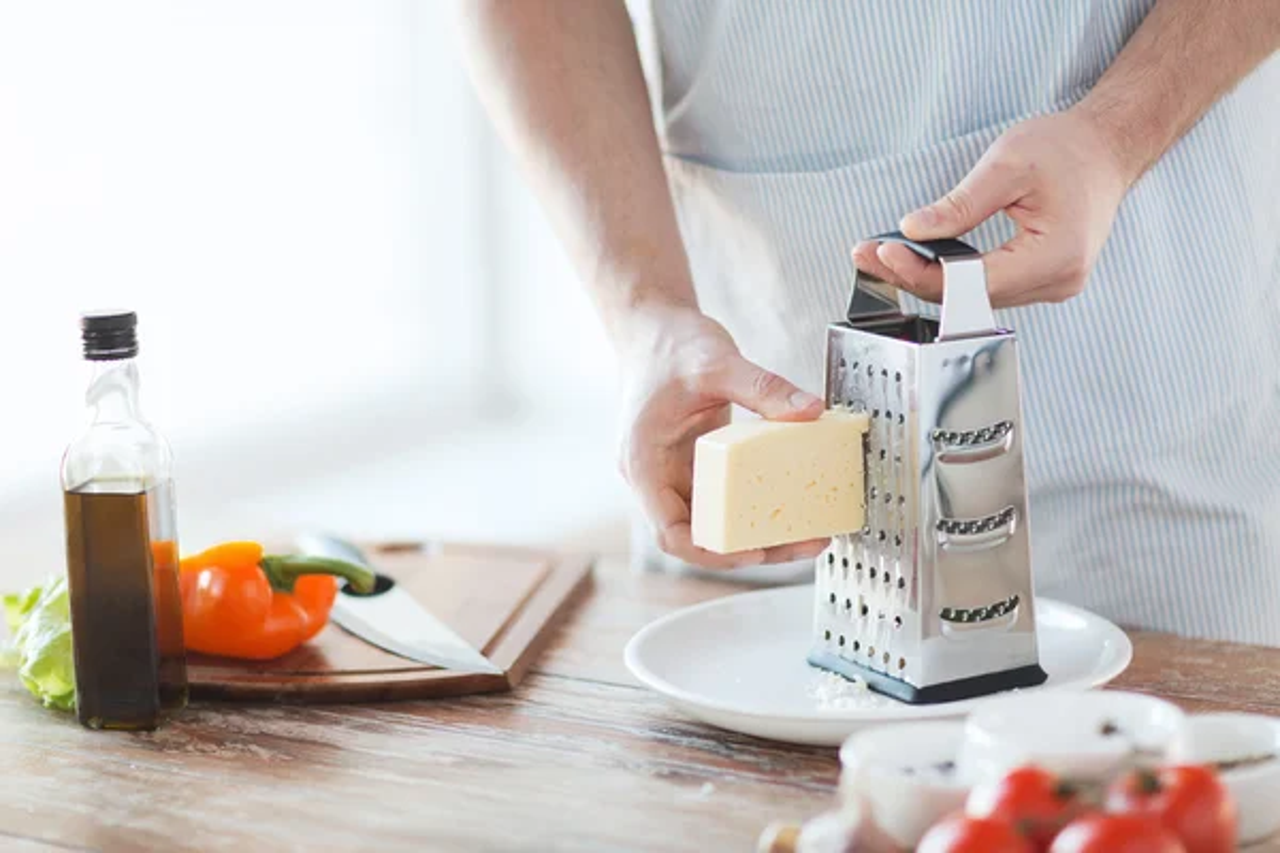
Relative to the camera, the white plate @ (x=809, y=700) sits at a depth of 134 cm.
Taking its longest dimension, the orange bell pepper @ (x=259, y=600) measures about 11 cm.
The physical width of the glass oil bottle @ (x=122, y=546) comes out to 6 cm.
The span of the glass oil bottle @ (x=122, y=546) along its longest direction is 22 cm.
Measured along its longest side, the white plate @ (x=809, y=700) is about 27 cm.
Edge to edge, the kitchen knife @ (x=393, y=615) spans 4 cm.
